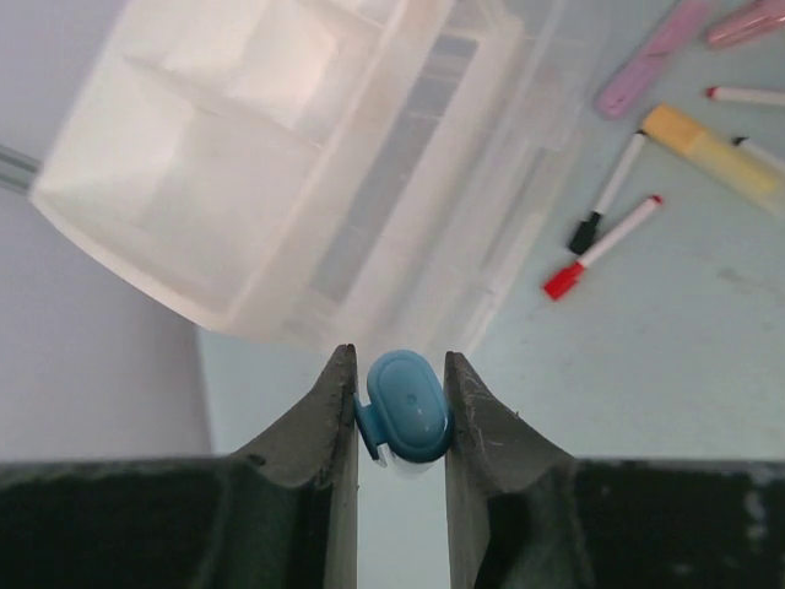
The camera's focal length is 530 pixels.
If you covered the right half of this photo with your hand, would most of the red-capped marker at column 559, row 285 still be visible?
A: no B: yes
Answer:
A: no
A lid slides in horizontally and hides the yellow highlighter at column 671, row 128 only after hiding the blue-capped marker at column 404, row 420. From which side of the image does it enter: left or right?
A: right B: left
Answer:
B: left
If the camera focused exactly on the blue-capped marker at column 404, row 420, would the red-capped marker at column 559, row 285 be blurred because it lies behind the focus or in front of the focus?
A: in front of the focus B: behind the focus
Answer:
B: behind the focus
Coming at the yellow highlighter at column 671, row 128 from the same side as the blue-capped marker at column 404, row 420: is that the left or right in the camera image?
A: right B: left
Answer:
B: left
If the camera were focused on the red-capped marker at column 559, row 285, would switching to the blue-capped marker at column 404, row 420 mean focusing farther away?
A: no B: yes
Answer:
A: no
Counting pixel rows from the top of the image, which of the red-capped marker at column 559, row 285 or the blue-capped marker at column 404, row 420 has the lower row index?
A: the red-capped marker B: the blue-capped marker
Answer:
A: the red-capped marker
